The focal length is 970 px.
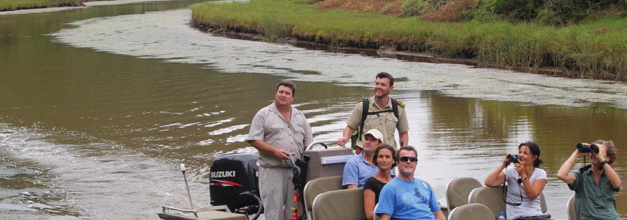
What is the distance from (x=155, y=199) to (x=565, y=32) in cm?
1691

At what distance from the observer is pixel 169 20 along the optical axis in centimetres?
5262

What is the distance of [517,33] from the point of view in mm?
25859

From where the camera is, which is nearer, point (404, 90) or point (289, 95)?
point (289, 95)

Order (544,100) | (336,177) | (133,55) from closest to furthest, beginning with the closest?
(336,177), (544,100), (133,55)

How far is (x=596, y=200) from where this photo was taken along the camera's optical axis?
7.04 meters

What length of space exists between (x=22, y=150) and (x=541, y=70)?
14.2 metres

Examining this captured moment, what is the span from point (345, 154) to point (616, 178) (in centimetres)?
234

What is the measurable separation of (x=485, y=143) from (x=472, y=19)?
19422mm

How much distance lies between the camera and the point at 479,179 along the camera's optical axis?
11.3 meters

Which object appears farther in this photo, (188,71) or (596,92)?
(188,71)

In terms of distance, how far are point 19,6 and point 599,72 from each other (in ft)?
181

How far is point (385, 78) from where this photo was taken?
8741 millimetres

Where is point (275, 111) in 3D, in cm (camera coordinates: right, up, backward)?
(-33, -2, -828)

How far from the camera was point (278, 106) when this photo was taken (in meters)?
8.31

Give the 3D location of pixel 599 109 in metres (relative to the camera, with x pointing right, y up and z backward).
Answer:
(5.12, 0.01, -17.35)

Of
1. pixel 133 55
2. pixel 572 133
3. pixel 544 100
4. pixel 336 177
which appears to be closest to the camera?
pixel 336 177

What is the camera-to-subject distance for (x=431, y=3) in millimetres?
37717

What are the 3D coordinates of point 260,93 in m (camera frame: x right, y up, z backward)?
(-1.11, 0.35, -20.25)

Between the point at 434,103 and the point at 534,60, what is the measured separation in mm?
6905

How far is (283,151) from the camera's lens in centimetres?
805

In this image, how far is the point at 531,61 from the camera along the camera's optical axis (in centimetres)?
2467

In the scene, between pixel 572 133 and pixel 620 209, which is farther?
pixel 572 133
